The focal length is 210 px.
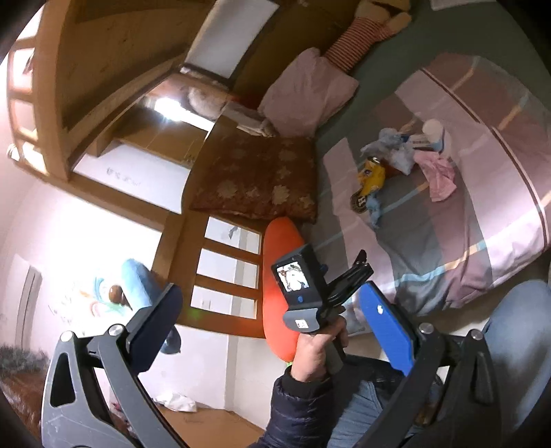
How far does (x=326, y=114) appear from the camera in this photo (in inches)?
34.62

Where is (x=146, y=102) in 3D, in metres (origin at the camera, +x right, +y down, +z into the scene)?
(-1.831, -1.770, 2.288)

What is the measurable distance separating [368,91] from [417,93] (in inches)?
10.86

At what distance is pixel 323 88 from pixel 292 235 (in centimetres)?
72.3

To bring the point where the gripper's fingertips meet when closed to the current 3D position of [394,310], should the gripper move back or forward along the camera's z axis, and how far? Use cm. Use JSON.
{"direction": "back", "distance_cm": 5.0}

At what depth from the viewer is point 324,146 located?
2.841ft

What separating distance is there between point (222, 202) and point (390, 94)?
74.1 centimetres

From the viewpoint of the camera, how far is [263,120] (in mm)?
1255

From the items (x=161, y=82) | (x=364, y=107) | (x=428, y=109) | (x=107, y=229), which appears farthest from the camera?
(x=107, y=229)

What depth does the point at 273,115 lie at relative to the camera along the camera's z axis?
1023mm

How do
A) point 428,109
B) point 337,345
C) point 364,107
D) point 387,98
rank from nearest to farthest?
point 337,345
point 428,109
point 387,98
point 364,107

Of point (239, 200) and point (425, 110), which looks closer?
point (425, 110)

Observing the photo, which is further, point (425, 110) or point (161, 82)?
point (161, 82)

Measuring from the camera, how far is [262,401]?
4.239 ft

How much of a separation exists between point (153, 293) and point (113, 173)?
85.73 inches

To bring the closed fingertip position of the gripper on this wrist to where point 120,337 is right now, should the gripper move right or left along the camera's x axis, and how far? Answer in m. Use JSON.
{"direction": "left", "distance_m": 0.064}

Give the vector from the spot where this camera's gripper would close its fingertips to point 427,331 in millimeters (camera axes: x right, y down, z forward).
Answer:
(63, 8, -67)

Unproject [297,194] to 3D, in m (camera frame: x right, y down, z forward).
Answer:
(0.089, -0.109, 0.757)

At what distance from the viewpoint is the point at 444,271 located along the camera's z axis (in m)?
0.308

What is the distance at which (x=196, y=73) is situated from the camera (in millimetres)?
1217

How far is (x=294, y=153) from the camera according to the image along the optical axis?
0.835 m

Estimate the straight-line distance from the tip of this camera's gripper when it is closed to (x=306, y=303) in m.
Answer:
0.190

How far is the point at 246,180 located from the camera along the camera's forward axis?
78.0 centimetres

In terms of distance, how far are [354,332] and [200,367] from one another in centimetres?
187.8

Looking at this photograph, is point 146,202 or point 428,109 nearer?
point 428,109

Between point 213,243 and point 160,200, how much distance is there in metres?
1.664

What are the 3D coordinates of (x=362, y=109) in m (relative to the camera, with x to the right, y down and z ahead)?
(0.357, -0.458, 0.698)
